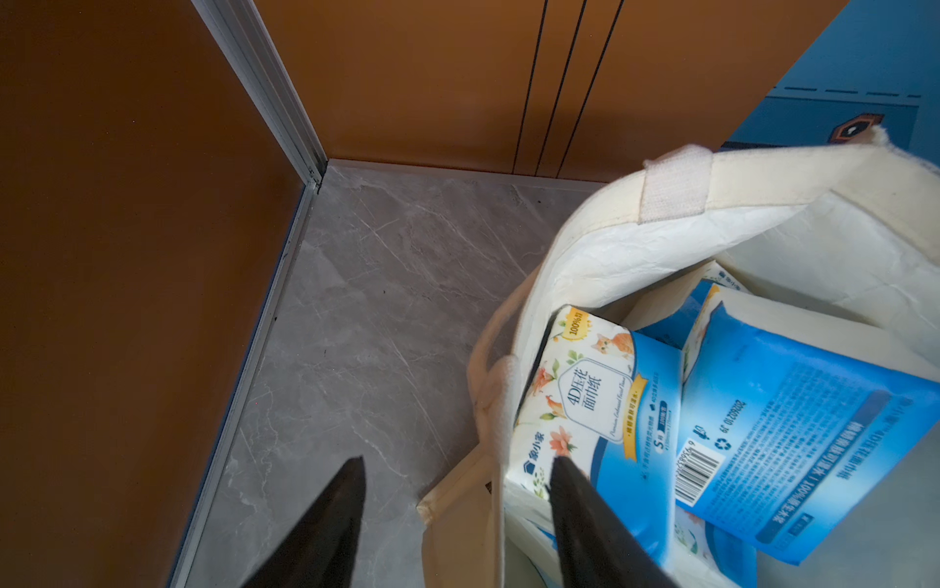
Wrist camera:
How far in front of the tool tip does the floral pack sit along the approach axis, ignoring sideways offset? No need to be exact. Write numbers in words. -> nine centimetres
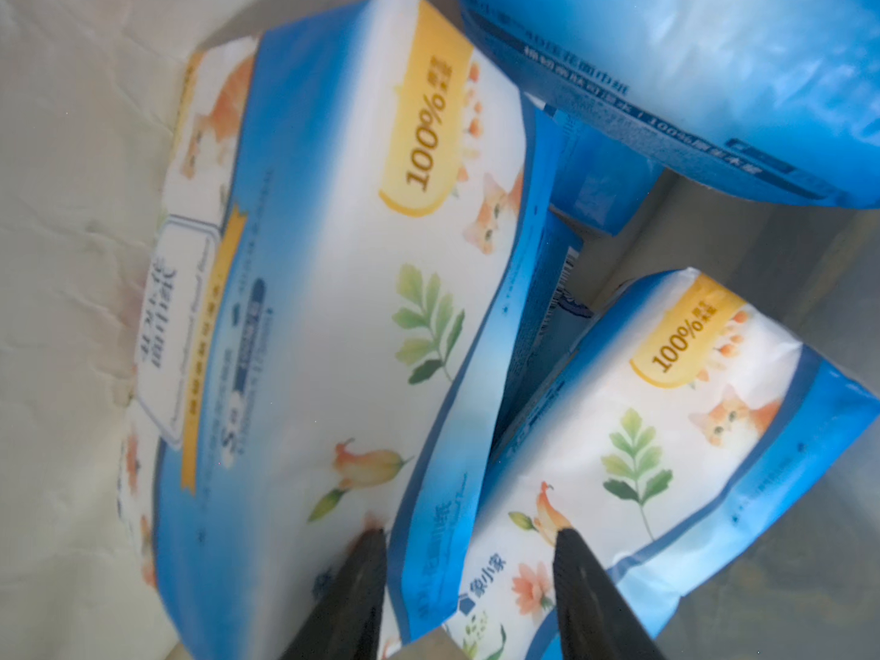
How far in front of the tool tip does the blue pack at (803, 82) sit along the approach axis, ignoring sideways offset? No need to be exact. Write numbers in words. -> four centimetres
